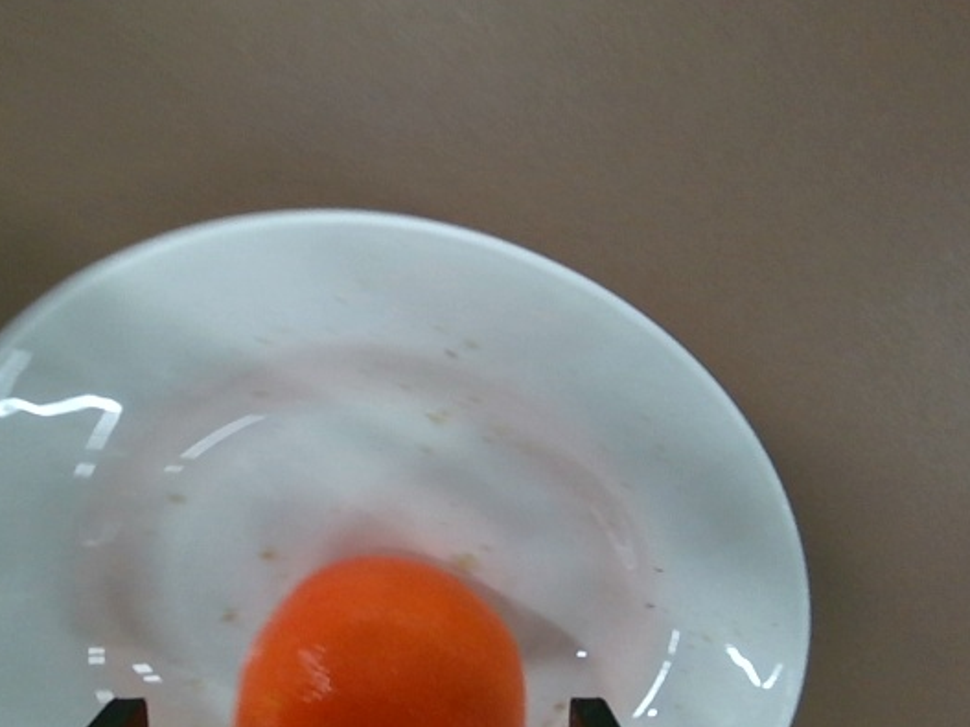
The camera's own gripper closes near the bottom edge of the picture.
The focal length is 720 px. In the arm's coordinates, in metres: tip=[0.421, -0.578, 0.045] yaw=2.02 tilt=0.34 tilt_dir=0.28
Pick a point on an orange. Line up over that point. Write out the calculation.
Orange: pixel (381, 711)
Going straight down, the gripper lands at: (360, 713)
Error right in the picture ≈ 0.005 m
Error up in the picture ≈ 0.004 m
Picture right, in the arm's axes = (cos(yaw), sin(yaw)) = (cos(2.02), sin(2.02)) = (-0.434, 0.901)
Picture up, in the arm's axes = (-sin(yaw), cos(yaw)) = (-0.901, -0.434)
Move = error right * picture right + error up * picture up = 0.005 * (-0.434, 0.901) + 0.004 * (-0.901, -0.434) = (-0.006, 0.003) m
Target = tip + move = (0.421, -0.578) + (-0.006, 0.003) = (0.415, -0.575) m
Distance to move = sqrt((-0.006)^2 + 0.003^2) = 0.007 m
Lined up to begin with (within 0.02 m)? 0.007 < 0.02, so yes
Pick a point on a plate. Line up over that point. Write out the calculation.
Plate: pixel (262, 398)
Going straight down, the gripper lands at: (360, 713)
Error right in the picture ≈ -0.027 m
Error up in the picture ≈ 0.061 m
Picture right, in the arm's axes = (cos(yaw), sin(yaw)) = (cos(2.02), sin(2.02)) = (-0.434, 0.901)
Picture up, in the arm's axes = (-sin(yaw), cos(yaw)) = (-0.901, -0.434)
Move = error right * picture right + error up * picture up = -0.027 * (-0.434, 0.901) + 0.061 * (-0.901, -0.434) = (-0.043, -0.051) m
Target = tip + move = (0.421, -0.578) + (-0.043, -0.051) = (0.378, -0.629) m
Distance to move = sqrt((-0.043)^2 + (-0.051)^2) = 0.067 m
Lined up to begin with (within 0.02 m)? 0.067 >= 0.02, so no
